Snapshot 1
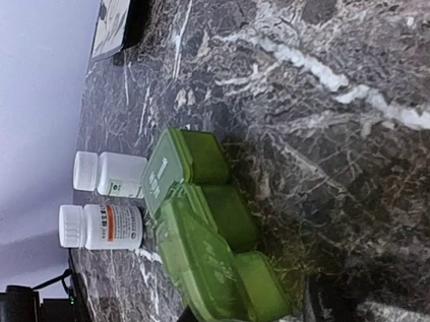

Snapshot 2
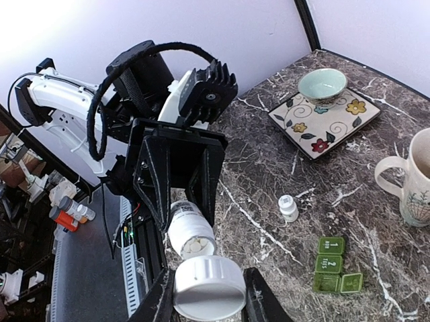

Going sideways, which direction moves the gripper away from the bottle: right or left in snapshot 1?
Right.

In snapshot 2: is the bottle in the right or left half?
Right.

